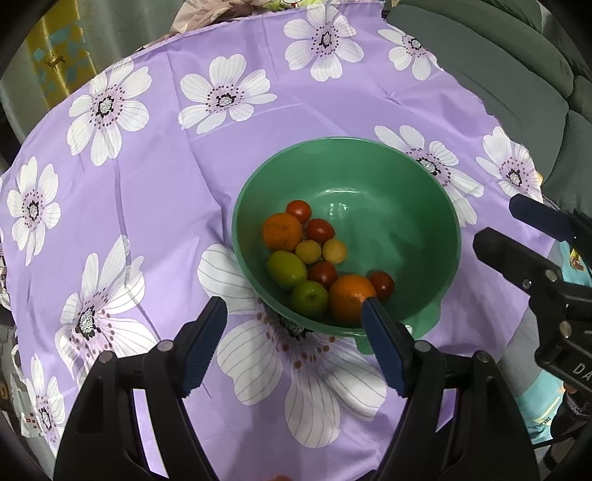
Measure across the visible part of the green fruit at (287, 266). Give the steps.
Actual size ≈ 3.2 cm
Edge pixels: (274, 281), (297, 257)
Apparent size = √((297 - 274)² + (281 - 257)²) = 33 px
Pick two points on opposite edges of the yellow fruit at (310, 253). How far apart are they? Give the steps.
Actual size ≈ 2.5 cm
Edge pixels: (300, 242), (317, 260)
Apparent size = √((317 - 300)² + (260 - 242)²) = 25 px
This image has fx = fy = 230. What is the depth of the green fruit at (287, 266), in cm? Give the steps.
Depth = focal length · actual size / apparent size = 230 · 3.2 / 33 = 22.3 cm
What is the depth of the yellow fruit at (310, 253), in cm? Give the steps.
Depth = focal length · actual size / apparent size = 230 · 2.5 / 25 = 23.0 cm
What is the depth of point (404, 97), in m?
0.457
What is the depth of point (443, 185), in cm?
31.4
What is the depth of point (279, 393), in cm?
17.5
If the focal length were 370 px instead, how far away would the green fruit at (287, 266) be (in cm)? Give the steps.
Depth = focal length · actual size / apparent size = 370 · 3.2 / 33 = 35.9 cm
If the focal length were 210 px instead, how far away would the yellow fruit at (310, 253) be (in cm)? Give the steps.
Depth = focal length · actual size / apparent size = 210 · 2.5 / 25 = 21.0 cm
